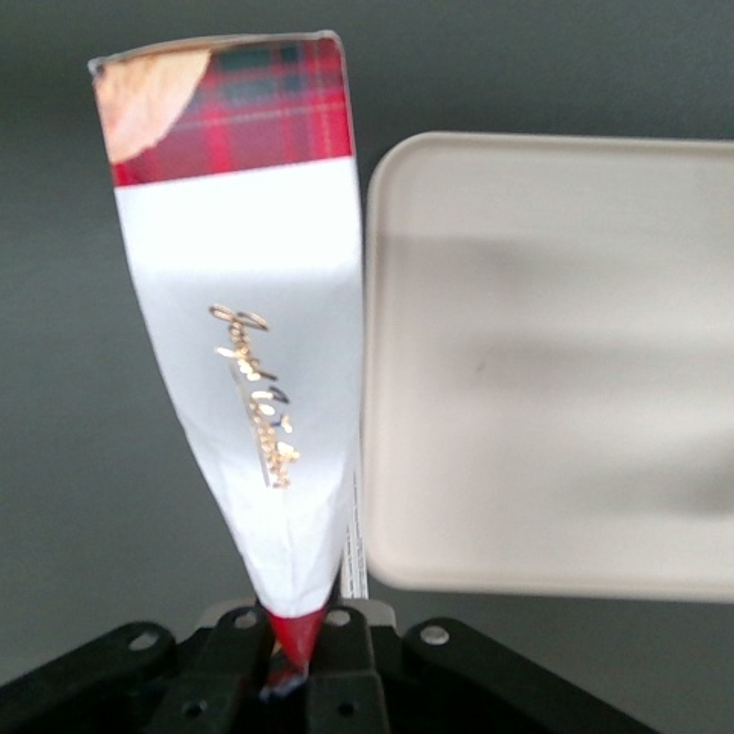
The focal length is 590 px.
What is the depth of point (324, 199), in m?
0.093
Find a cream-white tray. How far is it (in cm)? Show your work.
Position in the image: (597, 389)
Edge pixels: (595, 594), (602, 140)
Apparent span = √((602 - 595)² + (594 - 140)²) = 454 px
Physical span ≈ 27.0 cm
Distance = focal length · physical span / apparent span = 590 · 27.0 / 454 = 35.1 cm
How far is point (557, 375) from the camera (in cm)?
34.6
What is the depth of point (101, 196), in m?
0.336
